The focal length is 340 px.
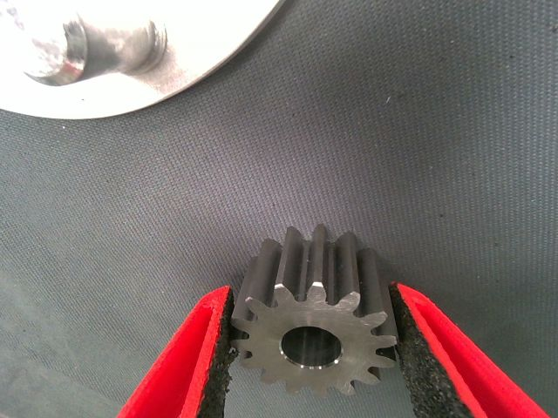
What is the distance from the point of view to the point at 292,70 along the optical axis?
7.4 cm

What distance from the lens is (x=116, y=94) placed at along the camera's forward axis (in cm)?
7.4

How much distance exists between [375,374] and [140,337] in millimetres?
88

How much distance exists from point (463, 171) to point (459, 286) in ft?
0.119

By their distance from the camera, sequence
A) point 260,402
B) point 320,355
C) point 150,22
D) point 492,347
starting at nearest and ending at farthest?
point 150,22
point 320,355
point 492,347
point 260,402

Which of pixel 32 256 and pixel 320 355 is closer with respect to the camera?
pixel 320 355

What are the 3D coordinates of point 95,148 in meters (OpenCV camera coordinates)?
(-0.050, -0.018, 0.089)

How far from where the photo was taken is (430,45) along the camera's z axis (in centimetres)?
6.8

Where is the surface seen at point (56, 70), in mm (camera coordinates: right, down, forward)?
(-33, -21, 49)

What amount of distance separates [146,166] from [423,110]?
0.070 metres

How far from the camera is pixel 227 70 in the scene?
7.5cm

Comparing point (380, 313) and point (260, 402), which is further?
point (260, 402)

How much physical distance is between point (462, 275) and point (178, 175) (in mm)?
84

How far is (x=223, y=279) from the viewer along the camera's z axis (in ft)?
0.349

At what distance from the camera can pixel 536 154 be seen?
0.249ft

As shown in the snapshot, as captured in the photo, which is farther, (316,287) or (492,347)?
(492,347)

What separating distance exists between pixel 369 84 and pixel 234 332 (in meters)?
0.067

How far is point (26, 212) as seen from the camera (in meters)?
0.103

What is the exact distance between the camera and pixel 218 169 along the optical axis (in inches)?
3.47

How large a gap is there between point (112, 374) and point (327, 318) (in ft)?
0.375

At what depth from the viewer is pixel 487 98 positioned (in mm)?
72

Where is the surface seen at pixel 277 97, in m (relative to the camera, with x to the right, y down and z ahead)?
(-0.001, -0.027, 0.077)

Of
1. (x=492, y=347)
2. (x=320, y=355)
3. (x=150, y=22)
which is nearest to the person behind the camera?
(x=150, y=22)
